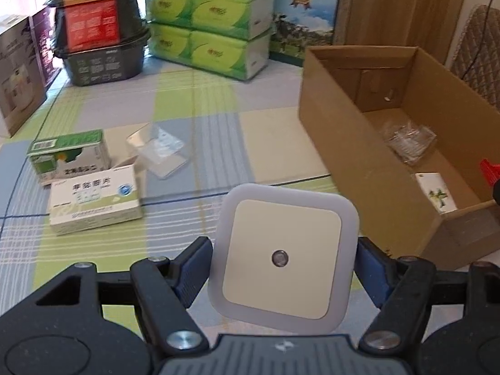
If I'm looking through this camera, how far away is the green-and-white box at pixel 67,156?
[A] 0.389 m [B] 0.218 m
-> A
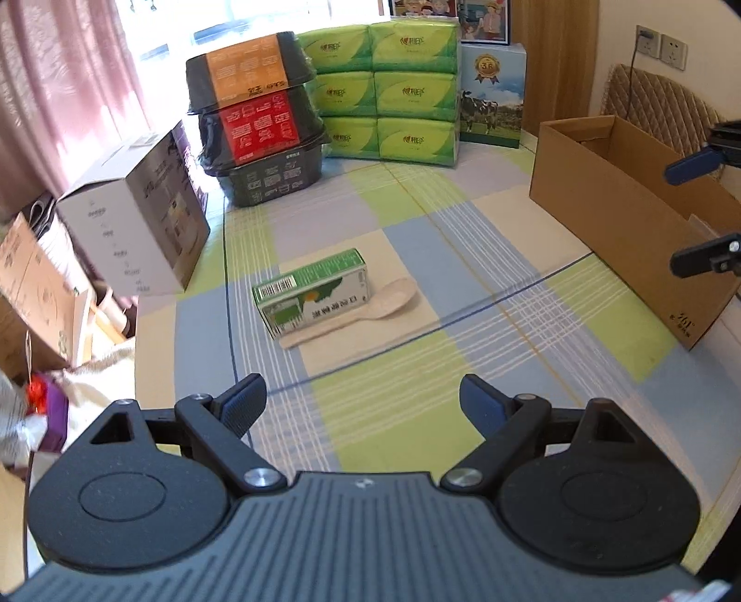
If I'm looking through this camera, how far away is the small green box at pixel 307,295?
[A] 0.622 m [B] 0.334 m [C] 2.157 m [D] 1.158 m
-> B
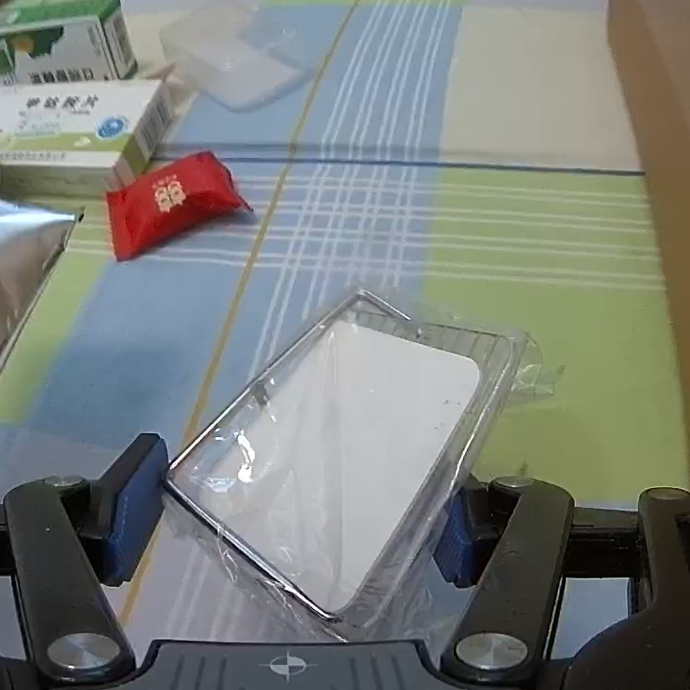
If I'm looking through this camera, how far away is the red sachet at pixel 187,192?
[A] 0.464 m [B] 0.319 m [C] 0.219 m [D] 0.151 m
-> B
